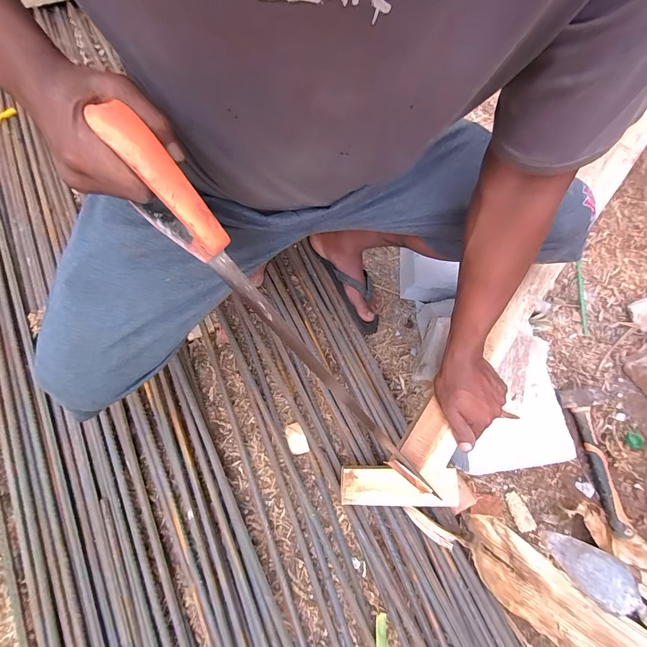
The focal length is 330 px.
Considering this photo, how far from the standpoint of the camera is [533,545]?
0.65 metres

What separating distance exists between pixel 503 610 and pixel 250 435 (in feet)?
1.77

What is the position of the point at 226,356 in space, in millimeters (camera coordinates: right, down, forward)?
(-205, 69, 705)

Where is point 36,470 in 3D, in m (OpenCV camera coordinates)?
(-0.501, 0.257, 0.582)

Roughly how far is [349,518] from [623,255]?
1026 millimetres

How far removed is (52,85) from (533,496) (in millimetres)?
931

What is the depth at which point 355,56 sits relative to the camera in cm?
19.6

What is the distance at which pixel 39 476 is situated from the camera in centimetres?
57.9

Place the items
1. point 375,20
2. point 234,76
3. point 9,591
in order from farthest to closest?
point 9,591 → point 234,76 → point 375,20

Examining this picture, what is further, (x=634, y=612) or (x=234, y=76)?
(x=634, y=612)

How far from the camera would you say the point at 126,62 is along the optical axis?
24.3 cm

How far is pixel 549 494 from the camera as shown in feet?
2.26

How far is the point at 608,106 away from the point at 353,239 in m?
0.44

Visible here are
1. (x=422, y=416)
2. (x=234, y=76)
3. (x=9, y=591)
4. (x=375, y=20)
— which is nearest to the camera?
(x=375, y=20)

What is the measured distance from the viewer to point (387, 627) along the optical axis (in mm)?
578

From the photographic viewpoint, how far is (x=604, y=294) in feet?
2.90

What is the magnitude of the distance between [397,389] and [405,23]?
62.8 cm

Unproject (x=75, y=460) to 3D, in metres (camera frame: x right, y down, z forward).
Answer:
(-0.443, 0.245, 0.596)

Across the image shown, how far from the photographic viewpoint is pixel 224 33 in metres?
0.19

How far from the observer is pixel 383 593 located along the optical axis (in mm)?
590

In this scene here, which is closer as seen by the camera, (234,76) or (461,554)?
(234,76)

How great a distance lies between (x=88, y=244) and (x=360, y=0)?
0.37 metres

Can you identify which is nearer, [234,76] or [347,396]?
[234,76]
